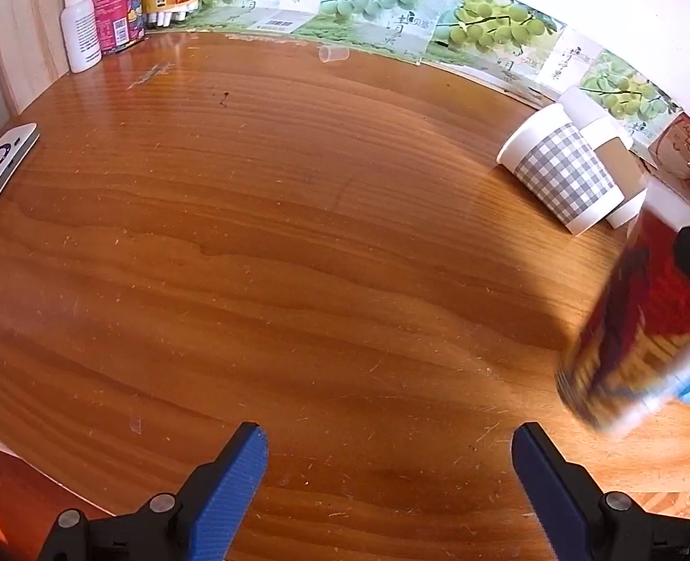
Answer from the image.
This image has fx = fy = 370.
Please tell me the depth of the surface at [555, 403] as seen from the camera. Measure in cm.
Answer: 16.9
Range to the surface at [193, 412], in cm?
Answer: 14.5
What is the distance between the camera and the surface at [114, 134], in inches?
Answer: 9.3
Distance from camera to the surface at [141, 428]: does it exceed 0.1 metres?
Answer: Yes
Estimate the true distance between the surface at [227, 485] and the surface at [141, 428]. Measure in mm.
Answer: 88
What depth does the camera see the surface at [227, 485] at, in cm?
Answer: 7.8
